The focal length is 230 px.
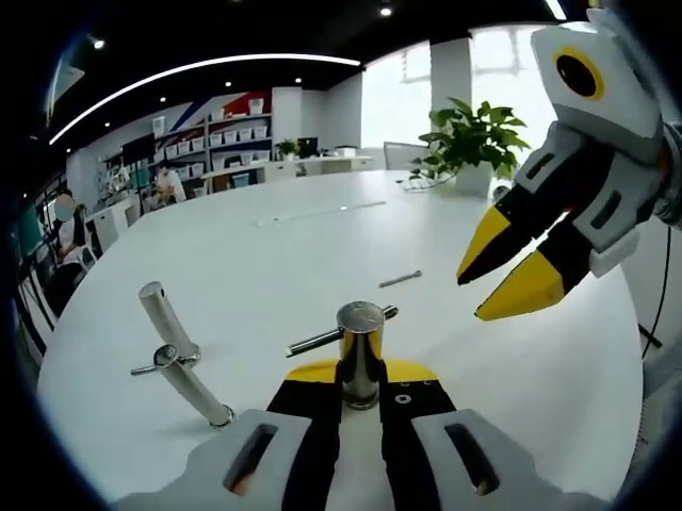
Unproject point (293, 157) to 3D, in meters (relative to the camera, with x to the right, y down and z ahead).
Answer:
(-0.910, -1.508, 2.942)

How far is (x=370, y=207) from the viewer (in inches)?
19.27

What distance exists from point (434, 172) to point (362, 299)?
55.1 centimetres

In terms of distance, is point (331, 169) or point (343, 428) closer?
point (343, 428)

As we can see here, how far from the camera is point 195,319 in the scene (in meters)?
0.17

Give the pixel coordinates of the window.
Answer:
(512, 64)

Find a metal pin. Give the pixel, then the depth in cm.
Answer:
[361, 339], 8.7 cm

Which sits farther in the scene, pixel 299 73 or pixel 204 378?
pixel 299 73

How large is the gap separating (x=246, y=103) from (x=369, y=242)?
5524 millimetres

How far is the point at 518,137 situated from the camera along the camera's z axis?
0.52 m

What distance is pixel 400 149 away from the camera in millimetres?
1508

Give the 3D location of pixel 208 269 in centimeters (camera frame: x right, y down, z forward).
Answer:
(-19.0, 1.2, 24.6)

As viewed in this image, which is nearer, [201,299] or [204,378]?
[204,378]

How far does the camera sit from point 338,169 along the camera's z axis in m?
3.37

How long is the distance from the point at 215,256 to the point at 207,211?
1.143 ft

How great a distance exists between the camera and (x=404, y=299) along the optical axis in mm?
202

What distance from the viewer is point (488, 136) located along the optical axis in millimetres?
562

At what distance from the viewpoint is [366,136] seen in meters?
3.87

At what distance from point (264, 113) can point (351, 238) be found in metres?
5.18

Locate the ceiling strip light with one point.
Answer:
[214,62]
